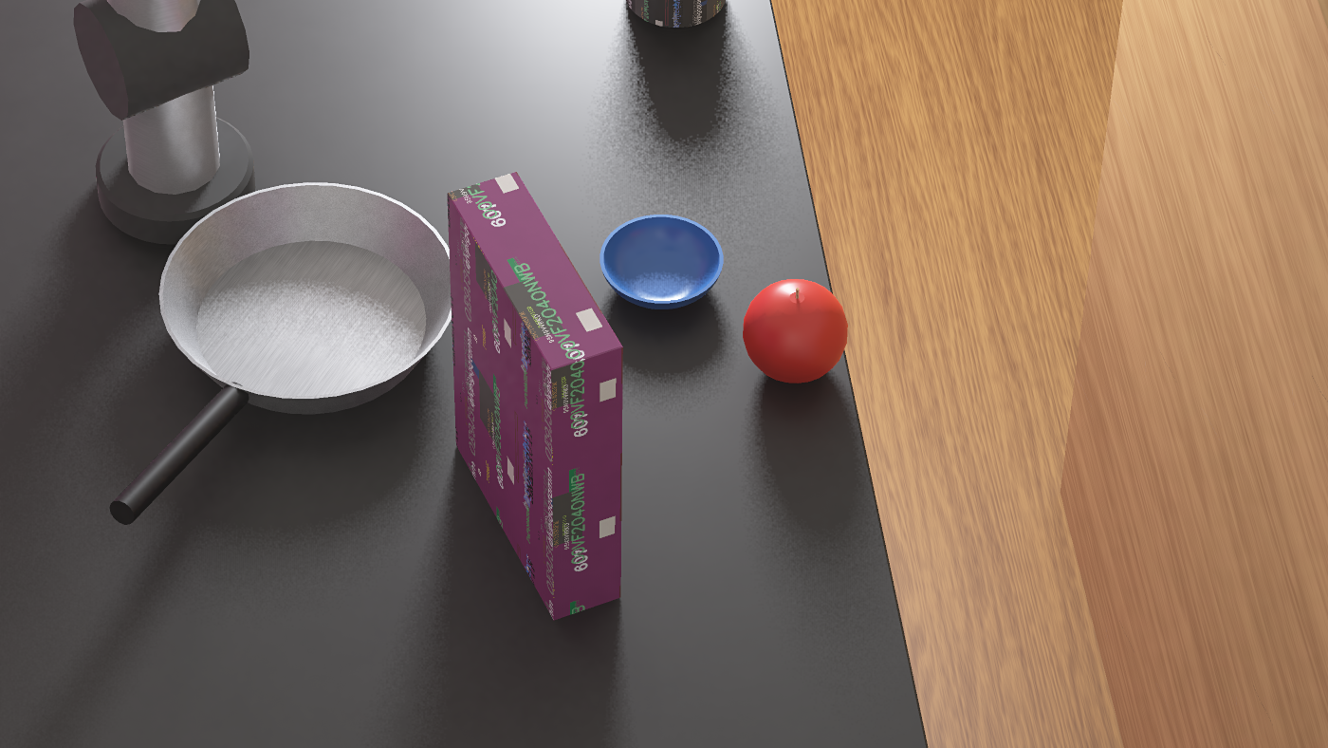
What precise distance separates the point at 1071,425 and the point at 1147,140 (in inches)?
21.66

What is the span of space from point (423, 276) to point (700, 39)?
379 mm

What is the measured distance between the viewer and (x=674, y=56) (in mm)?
3590

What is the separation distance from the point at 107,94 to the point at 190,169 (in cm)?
10.3

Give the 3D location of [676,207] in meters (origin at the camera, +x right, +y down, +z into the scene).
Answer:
(0.011, -0.139, 3.466)

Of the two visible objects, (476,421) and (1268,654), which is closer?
(476,421)

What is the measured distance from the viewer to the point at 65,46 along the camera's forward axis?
3.59 m

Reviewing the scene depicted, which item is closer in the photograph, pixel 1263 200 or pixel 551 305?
pixel 551 305

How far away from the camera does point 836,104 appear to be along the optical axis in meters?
4.78

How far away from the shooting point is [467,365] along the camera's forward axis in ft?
10.42

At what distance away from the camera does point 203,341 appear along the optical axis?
10.995 feet

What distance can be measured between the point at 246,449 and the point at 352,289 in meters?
0.19

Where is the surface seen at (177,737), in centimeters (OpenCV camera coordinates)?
(-36.1, 27.0, 308.7)

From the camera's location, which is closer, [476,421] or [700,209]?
[476,421]

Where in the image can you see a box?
[537, 394]

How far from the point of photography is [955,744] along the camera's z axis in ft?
13.65

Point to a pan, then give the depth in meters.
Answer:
[297,309], 3.376 meters

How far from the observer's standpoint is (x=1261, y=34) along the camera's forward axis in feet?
11.01

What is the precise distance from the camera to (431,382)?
3330 millimetres
